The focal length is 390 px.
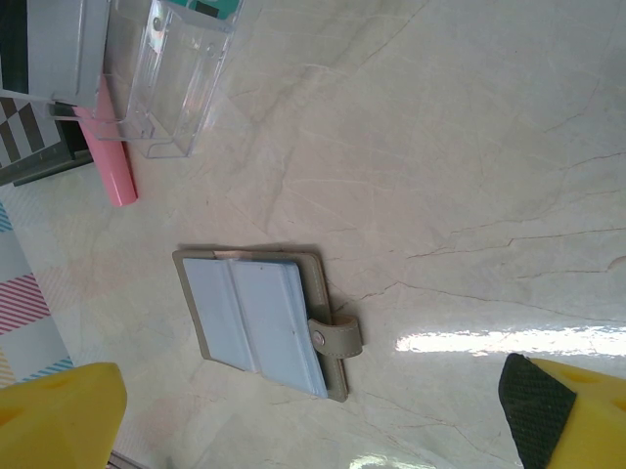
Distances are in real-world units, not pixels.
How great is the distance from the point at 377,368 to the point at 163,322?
254 mm

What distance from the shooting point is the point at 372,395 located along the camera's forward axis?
0.243 metres

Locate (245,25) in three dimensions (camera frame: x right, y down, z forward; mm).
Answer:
(-35, -119, 216)

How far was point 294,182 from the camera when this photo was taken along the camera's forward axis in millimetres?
229

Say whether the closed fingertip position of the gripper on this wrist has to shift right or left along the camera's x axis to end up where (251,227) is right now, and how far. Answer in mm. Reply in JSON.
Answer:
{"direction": "left", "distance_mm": 40}

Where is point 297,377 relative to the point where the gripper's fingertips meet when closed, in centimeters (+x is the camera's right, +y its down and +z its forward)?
(-0.9, 6.2, 16.9)

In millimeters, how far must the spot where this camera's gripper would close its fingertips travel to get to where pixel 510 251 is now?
115

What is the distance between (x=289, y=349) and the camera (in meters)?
0.257

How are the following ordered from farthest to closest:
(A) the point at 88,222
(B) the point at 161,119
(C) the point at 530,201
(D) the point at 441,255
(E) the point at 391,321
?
(A) the point at 88,222, (B) the point at 161,119, (E) the point at 391,321, (D) the point at 441,255, (C) the point at 530,201

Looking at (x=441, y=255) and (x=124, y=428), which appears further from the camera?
(x=124, y=428)

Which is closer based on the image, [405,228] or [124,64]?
[405,228]

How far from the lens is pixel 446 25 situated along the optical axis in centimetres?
15.3

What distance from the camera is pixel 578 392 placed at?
0.070 meters

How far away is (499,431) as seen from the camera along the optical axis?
0.194 m

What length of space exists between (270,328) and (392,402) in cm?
9.1

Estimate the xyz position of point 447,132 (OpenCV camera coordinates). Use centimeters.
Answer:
(6.0, -4.5, 16.6)

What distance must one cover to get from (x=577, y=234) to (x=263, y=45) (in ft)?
0.587

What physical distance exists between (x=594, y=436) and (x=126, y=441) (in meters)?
0.724

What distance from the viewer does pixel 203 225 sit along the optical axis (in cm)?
30.0

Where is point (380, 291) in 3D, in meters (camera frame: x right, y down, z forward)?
(0.040, 0.031, 0.214)

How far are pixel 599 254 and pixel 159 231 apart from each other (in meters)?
0.317

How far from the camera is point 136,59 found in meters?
0.289

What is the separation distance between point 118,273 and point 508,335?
40.0 centimetres

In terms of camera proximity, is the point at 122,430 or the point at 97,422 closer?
the point at 97,422

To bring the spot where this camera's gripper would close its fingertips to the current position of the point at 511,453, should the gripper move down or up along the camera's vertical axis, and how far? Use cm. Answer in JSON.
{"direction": "down", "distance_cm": 7.6}

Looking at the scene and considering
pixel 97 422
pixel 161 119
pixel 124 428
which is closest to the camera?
pixel 97 422

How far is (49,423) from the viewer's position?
6.8 cm
